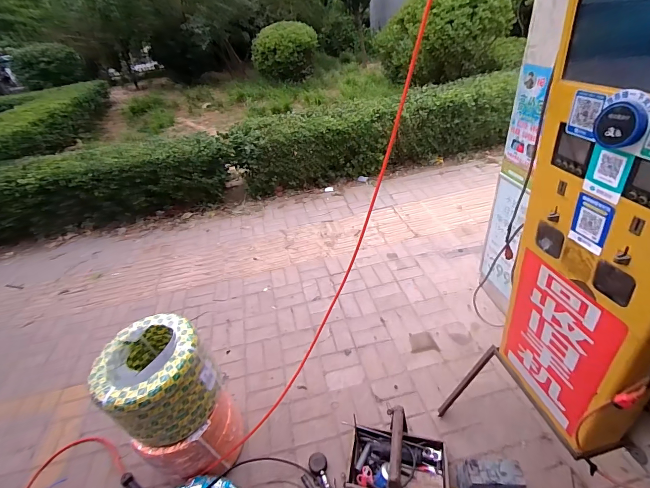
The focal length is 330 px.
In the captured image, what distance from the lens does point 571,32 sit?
63.9 cm

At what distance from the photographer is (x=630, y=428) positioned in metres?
0.940

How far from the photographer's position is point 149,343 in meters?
1.168

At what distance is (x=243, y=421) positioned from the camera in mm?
1348

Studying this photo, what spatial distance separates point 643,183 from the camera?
59.4cm

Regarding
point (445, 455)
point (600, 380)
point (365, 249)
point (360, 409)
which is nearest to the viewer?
point (600, 380)

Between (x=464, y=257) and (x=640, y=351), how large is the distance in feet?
5.109

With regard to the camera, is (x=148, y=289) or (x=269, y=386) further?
(x=148, y=289)

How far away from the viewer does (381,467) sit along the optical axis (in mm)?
1193

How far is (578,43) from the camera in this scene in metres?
0.636

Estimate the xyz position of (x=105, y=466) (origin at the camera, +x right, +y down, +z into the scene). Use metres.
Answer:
(-0.856, 0.862, 1.249)

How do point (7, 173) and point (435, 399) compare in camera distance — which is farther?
point (7, 173)

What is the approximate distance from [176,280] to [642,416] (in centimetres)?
226.4

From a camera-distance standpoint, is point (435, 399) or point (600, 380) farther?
point (435, 399)

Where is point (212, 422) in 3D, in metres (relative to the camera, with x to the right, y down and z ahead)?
(-0.404, 0.634, 1.158)

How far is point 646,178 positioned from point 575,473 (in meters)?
1.196

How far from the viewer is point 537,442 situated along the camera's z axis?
1.334m

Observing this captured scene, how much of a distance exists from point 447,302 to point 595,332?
116.2 centimetres

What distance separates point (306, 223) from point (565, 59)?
217.1 centimetres

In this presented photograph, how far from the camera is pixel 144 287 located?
6.646 feet

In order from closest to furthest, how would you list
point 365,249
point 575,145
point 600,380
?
1. point 575,145
2. point 600,380
3. point 365,249

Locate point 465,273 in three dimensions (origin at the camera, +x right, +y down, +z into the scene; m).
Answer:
(0.882, 0.181, 2.096)

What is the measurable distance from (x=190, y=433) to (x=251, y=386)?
1.574 feet
